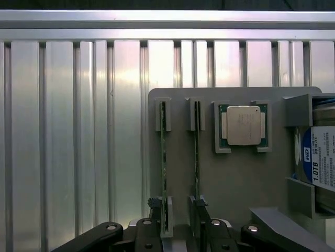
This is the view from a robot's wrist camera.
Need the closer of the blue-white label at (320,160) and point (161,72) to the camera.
the blue-white label at (320,160)
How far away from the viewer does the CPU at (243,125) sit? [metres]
0.226 m
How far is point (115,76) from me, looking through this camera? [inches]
9.6 in
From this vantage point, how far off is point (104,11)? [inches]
9.6 in
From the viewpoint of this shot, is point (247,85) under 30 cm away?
yes
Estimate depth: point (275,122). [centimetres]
24.1 cm
